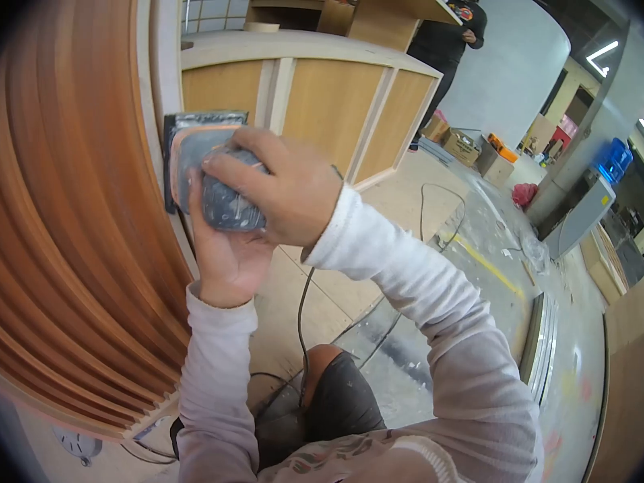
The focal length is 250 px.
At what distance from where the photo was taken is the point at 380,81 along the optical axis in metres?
0.599

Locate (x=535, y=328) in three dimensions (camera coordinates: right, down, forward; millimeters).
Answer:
(1220, 499, 954)

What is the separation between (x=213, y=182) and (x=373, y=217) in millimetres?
145

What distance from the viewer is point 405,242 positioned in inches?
9.60

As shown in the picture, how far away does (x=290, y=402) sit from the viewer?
654mm

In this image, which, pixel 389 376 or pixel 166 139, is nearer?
pixel 166 139

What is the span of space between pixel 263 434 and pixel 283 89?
0.892 metres

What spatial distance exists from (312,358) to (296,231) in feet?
1.208

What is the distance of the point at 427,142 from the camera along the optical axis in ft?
6.225

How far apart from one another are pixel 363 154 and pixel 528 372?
4.131 ft

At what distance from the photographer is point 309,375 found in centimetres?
46.8

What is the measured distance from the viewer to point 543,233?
1.536 m

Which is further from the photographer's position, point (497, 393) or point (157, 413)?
point (157, 413)

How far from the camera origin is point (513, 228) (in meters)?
1.599

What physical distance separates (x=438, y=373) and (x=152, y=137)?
16.49 inches

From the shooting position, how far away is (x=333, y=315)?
0.806m

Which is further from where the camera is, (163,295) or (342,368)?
(342,368)

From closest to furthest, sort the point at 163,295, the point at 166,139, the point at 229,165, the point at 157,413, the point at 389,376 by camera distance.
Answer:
the point at 229,165 → the point at 166,139 → the point at 163,295 → the point at 157,413 → the point at 389,376

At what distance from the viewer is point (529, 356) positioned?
2.726 feet

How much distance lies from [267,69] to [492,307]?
1.426 m

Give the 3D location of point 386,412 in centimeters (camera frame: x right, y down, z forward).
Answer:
(21.4, 57.9, 66.9)

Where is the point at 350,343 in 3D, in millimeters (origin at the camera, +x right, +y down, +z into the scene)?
(101, 366, 832)

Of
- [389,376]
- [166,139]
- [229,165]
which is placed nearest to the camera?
[229,165]
